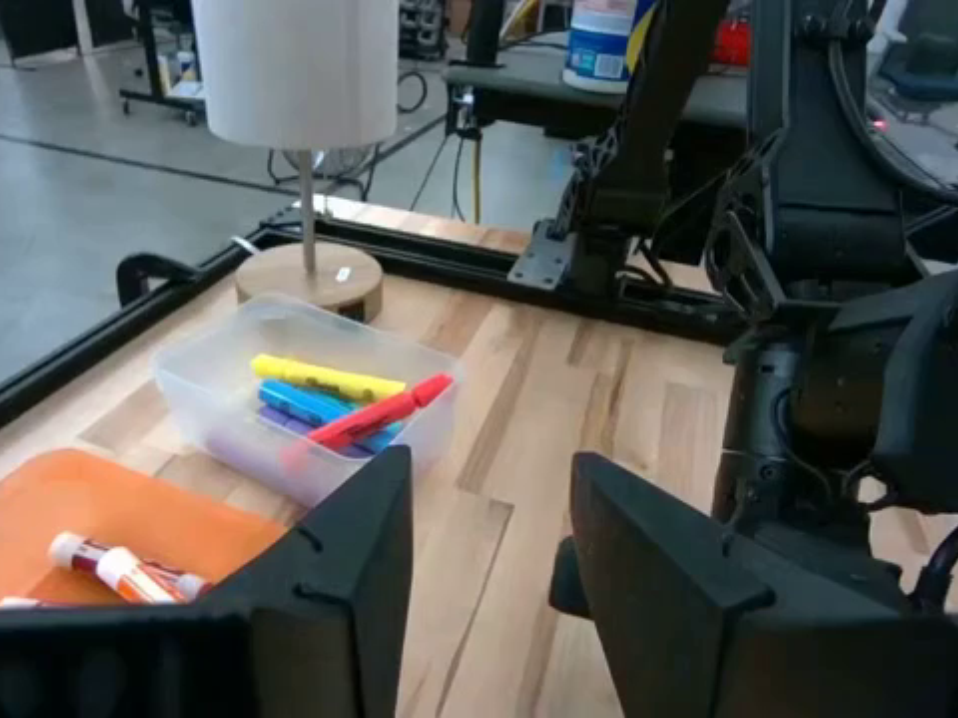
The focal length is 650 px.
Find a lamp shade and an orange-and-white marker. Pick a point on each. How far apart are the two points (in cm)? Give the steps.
Lamp shade: at (300, 56), depth ≈ 44.8 cm
Orange-and-white marker: at (126, 577), depth ≈ 32.4 cm
Difference in the image plane ≈ 32.8 cm
Depth difference = 44.8 − 32.4 = 12.4 cm
Total distance = √(difference in the image plane² + depth difference²) = √(32.8² + 12.4²) = 35.1 cm
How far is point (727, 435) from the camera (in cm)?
28.8
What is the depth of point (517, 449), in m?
0.479
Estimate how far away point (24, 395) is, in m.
0.477
